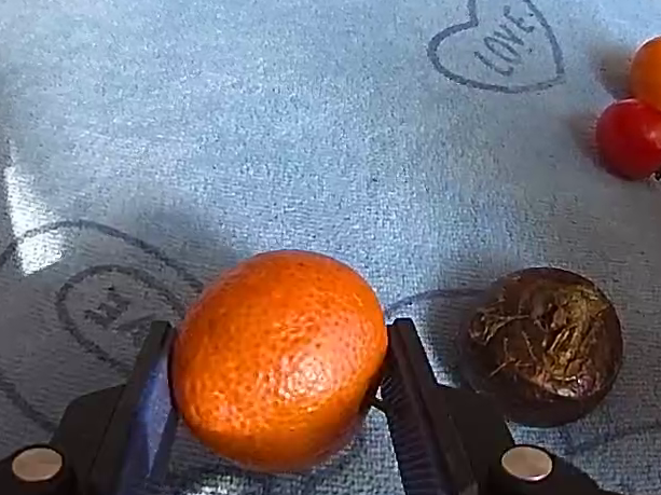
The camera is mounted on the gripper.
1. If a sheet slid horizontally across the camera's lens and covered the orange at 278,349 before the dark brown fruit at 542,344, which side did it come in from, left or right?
left
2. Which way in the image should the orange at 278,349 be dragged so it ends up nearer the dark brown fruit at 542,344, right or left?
right
